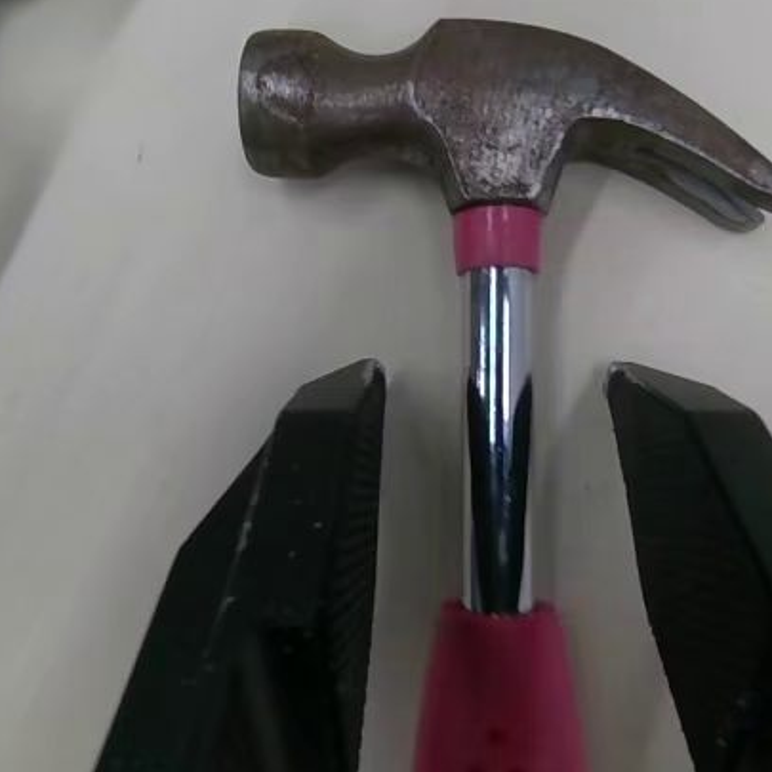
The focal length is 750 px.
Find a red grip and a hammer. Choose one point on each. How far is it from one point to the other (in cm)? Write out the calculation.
Red grip: at (498, 721), depth ≈ 8.8 cm
Hammer: at (488, 103), depth ≈ 9.6 cm
Gap in the image plane ≈ 7.6 cm
Depth gap = 9.6 - 8.8 = 0.8 cm
Distance = sqrt(gap in the image plane^2 + depth gap^2) = sqrt(7.6^2 + 0.8^2) = 7.6 cm
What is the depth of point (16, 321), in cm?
11.1
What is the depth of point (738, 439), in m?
0.071
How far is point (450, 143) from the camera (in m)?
0.096
